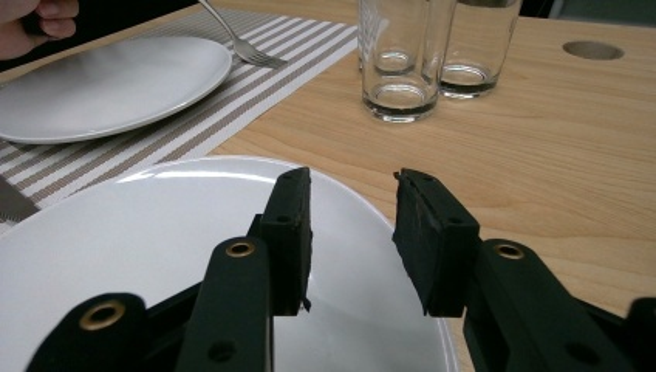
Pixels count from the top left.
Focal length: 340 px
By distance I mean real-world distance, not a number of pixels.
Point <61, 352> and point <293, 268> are 4 cm apart.
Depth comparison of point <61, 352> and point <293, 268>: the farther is point <293, 268>.
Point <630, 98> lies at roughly 25 cm from the camera.
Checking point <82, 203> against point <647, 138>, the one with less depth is point <82, 203>.
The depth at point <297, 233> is 7 cm.
